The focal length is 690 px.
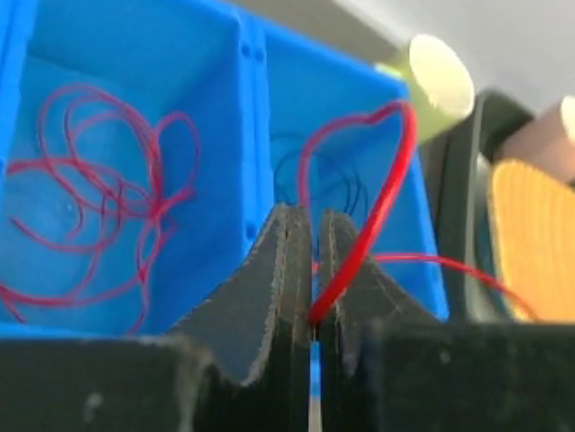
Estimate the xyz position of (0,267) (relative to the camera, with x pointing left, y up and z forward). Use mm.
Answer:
(169, -30, 418)

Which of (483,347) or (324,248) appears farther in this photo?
(324,248)

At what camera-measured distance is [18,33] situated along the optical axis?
35.7 centimetres

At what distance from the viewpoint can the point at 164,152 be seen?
20.23 inches

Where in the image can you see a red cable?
[391, 178]

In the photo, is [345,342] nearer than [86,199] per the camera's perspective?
Yes

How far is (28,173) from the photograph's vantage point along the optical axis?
1.481ft

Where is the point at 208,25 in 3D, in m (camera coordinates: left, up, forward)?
(0.055, 0.132, 0.466)

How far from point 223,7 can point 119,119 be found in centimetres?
11.8

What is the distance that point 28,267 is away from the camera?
0.427 metres

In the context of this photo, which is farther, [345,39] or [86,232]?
[345,39]

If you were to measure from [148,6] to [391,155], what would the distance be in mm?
213

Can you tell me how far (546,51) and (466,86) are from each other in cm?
24.8

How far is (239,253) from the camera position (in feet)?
1.274

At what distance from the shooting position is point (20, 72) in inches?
13.75

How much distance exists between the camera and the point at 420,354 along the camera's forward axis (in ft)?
0.115

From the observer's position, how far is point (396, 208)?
0.515 metres

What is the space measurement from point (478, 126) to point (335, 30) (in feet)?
0.601
